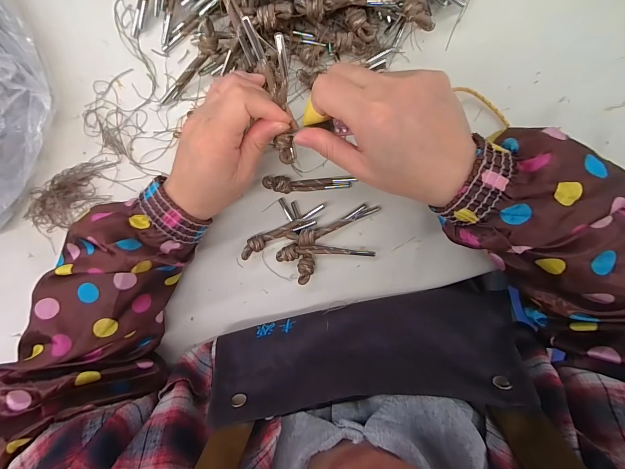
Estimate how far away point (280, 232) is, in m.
0.292
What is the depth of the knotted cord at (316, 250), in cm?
29.8
